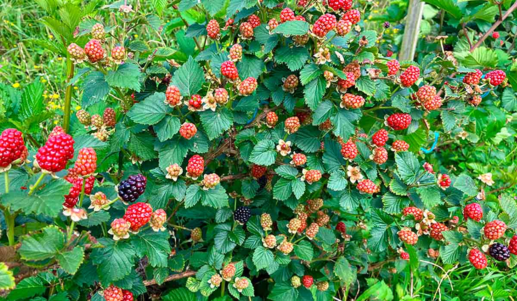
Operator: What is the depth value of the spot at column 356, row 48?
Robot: 465 millimetres.
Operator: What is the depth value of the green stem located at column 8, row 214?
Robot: 360 millimetres.
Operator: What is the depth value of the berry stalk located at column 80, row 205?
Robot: 376 millimetres.
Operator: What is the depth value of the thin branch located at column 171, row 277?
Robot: 504 millimetres.
